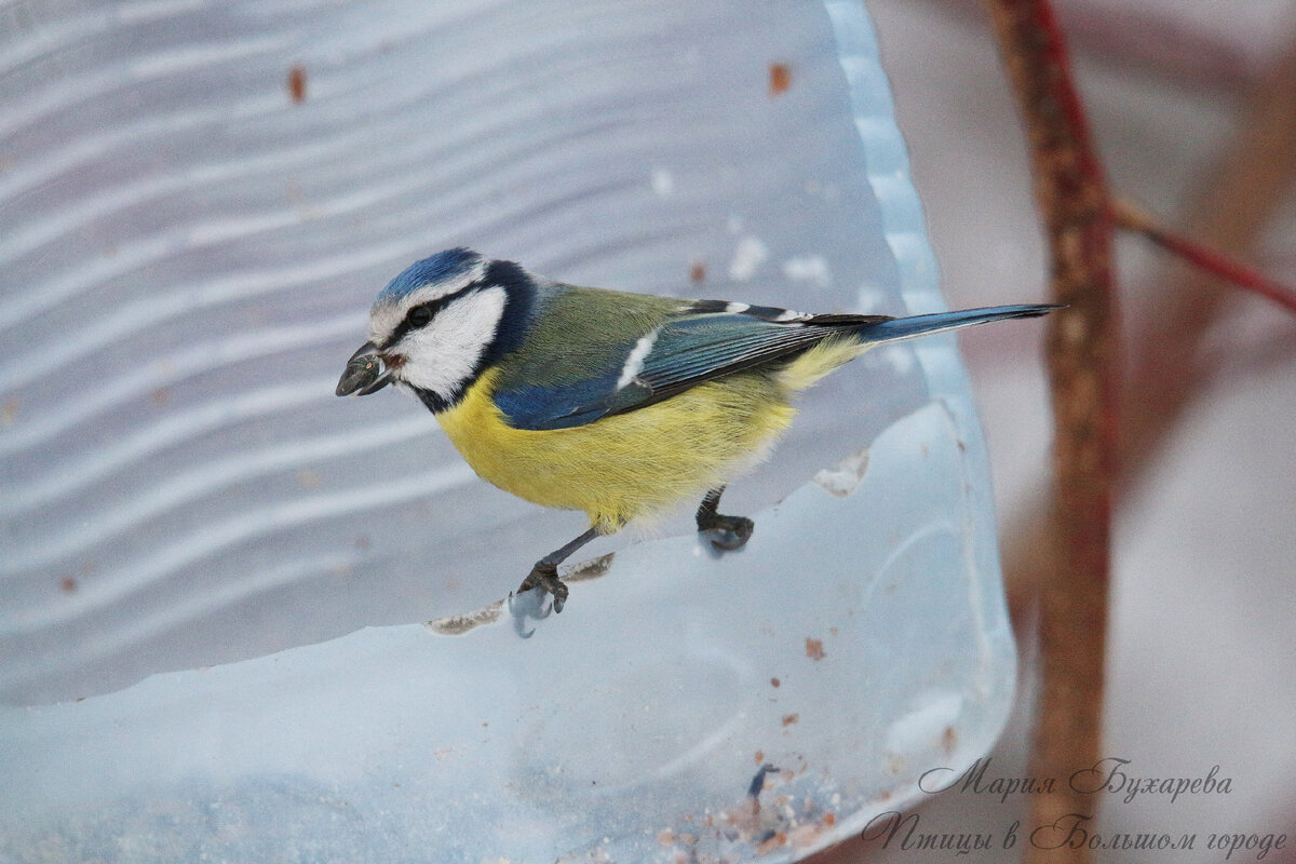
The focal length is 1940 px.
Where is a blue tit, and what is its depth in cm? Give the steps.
Location: (607, 383)
Edge pixels: (342, 378), (1042, 311)
Size in the image = √((1042 - 342)² + (378 - 311)²) = 703 px
Actual size ≈ 11.3 cm
Depth = focal length × actual size / size in the image = 1940 × 11.3 / 703 = 31.2 cm
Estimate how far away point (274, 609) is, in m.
0.340
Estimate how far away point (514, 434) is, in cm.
30.6
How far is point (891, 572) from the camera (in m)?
0.308
